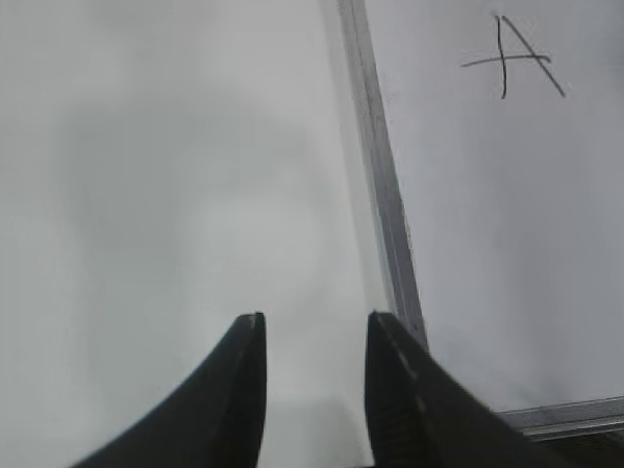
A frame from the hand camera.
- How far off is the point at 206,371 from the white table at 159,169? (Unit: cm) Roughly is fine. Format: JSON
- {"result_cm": 33}
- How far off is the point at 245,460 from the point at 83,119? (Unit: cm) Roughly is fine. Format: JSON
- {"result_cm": 38}
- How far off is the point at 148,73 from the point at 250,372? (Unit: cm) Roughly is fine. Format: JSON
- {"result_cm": 38}
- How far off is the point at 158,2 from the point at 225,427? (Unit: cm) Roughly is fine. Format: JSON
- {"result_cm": 44}
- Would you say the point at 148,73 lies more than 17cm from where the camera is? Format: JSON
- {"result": true}
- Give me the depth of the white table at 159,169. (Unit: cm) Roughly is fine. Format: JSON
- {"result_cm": 40}
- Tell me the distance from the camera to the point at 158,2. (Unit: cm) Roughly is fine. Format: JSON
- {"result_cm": 43}
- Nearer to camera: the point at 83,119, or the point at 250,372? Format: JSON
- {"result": "point at 250,372"}
